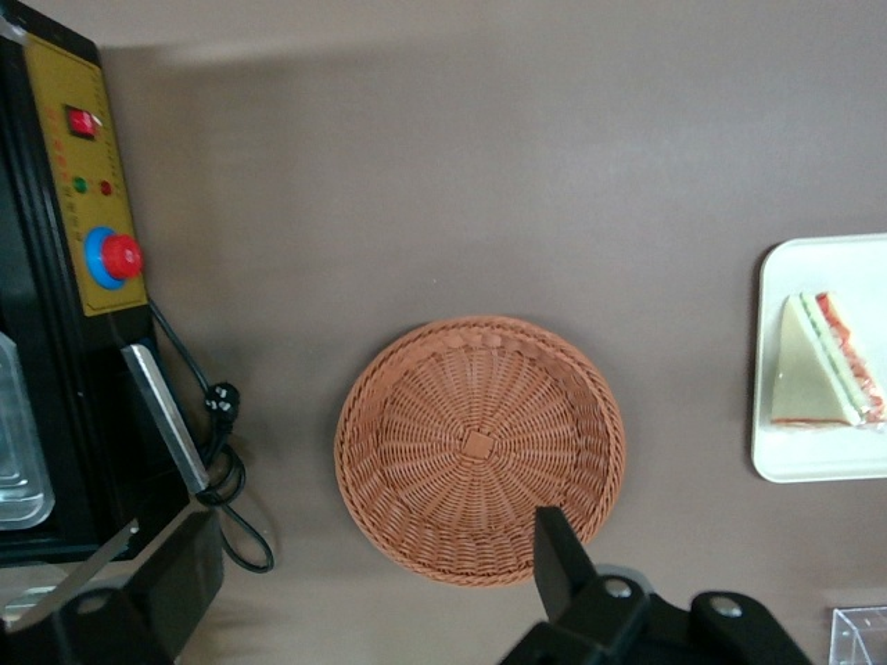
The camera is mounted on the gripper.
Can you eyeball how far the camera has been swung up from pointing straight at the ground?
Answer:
approx. 11 degrees
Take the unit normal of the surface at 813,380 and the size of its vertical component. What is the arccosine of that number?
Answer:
approx. 87 degrees
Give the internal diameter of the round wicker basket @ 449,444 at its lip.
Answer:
approx. 27.5 cm
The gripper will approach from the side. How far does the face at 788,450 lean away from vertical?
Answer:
approx. 88 degrees
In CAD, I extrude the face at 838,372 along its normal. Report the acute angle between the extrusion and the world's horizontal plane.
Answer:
approx. 41 degrees
